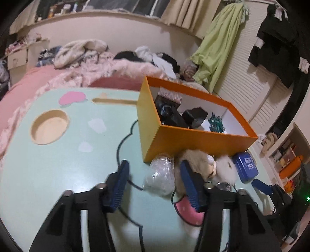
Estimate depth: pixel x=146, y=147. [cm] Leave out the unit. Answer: 14.5
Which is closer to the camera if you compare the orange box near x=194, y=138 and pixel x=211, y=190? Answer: pixel x=211, y=190
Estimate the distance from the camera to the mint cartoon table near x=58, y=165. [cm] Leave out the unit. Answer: 10.8
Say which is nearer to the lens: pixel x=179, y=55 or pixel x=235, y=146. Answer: pixel x=235, y=146
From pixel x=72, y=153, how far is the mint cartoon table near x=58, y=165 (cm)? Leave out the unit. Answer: 2.6
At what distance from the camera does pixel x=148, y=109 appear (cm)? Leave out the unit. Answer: 14.3
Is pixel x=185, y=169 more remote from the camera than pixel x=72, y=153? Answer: No.
